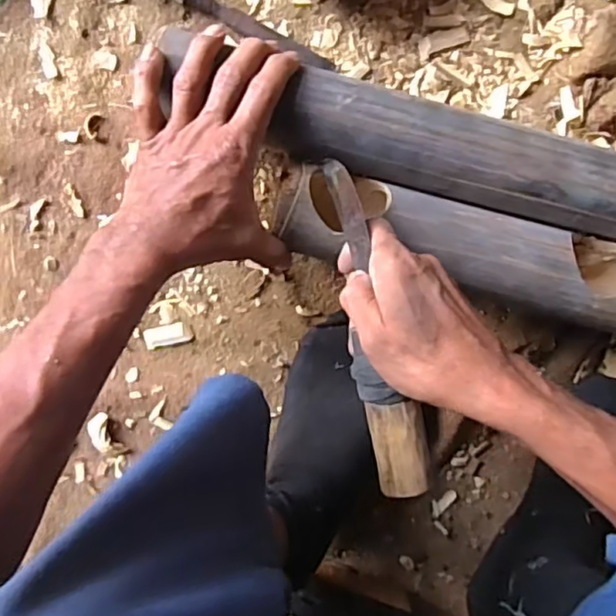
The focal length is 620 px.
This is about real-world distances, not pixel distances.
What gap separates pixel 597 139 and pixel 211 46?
33.9 cm

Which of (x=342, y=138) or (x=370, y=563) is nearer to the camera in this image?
(x=342, y=138)

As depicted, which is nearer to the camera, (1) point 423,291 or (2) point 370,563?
(1) point 423,291

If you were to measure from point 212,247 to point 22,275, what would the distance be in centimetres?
21.1

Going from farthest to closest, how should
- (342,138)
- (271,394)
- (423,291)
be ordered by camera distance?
(271,394) > (342,138) > (423,291)

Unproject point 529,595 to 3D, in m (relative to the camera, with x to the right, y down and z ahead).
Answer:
(0.167, 0.209, 0.496)

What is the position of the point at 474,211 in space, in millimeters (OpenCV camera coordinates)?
(133, -81, 481)

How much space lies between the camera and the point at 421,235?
1.517ft

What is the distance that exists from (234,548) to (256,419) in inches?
2.57

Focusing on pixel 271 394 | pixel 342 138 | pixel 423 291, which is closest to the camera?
pixel 423 291

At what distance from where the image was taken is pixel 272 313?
0.556 metres

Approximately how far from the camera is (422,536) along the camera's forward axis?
61.9 centimetres

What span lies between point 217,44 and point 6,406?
27.5 cm

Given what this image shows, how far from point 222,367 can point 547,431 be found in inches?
11.56

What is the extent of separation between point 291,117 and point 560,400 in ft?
0.867

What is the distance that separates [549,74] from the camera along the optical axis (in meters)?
0.504

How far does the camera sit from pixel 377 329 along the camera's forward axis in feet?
1.271

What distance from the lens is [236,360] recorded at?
0.561 meters

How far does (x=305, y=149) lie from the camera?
1.503 feet

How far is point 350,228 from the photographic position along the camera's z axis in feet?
1.431

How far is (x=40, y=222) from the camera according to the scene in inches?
20.43

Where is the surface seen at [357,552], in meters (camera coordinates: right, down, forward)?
(0.047, 0.222, 0.618)
